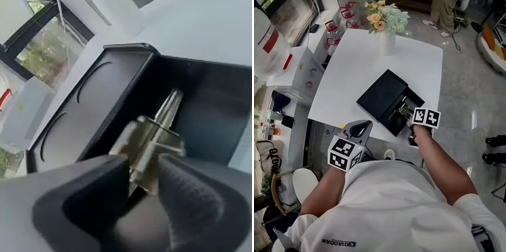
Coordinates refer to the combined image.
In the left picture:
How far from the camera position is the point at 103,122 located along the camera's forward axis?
0.181 meters

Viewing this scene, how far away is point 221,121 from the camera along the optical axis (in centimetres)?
15.0

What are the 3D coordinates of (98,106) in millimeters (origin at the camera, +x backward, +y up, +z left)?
(-204, 24, 36)

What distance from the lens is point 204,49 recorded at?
212mm

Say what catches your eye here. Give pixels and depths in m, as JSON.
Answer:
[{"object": "box", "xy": [228, 99], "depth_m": 0.149}]

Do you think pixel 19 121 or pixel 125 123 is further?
pixel 19 121

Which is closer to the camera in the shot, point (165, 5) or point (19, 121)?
point (165, 5)

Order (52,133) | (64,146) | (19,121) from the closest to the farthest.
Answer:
(64,146) < (52,133) < (19,121)

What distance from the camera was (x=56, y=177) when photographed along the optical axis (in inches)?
3.04

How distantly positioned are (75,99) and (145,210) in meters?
0.193

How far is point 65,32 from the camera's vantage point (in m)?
1.598

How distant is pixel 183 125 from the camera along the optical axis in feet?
0.590

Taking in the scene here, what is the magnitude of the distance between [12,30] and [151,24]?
1.484m

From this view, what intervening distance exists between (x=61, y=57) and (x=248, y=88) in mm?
1855

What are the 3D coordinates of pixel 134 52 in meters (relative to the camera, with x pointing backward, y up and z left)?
(-0.201, 0.099, -0.011)

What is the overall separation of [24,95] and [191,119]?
0.717m

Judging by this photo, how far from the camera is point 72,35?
64.53 inches

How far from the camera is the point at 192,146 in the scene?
0.164 meters
